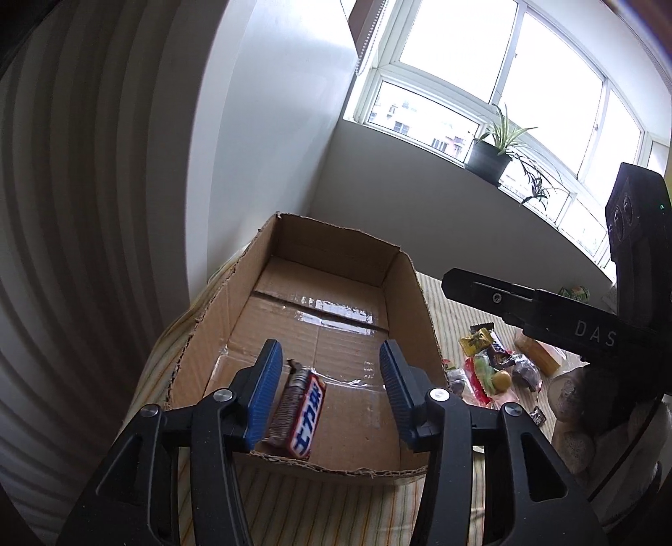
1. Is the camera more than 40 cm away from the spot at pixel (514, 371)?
No.
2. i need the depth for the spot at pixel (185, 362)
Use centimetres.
About 10.7 cm.
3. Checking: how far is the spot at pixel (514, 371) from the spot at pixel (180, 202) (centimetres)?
Best guess: 37.0 cm.
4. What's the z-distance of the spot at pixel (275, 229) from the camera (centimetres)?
About 26.8 cm from the camera.
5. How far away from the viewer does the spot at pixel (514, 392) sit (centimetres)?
About 22.4 cm from the camera.
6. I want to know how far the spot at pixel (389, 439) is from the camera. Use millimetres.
It's roughly 152 mm from the lens.
